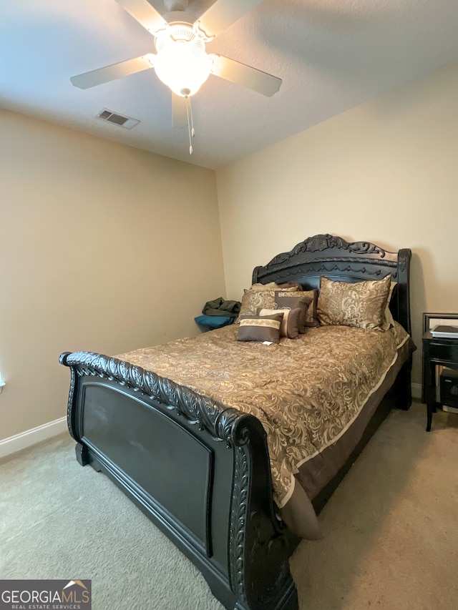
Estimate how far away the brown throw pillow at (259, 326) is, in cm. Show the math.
Edge pixels: (238, 326), (280, 328)
Actual span ≈ 34.3 cm
Span in the image = √((280 - 238)² + (328 - 326)²) = 42 px
Focal length ≈ 310 px
Distance = focal length · actual span / span in the image = 310 · 34.3 / 42 = 253.2 cm
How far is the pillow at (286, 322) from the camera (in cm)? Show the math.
Edge pixels: (258, 315), (300, 315)
Actual span ≈ 33.9 cm
Span in the image = 300 - 258 = 42 px
Distance = focal length · actual span / span in the image = 310 · 33.9 / 42 = 250.2 cm
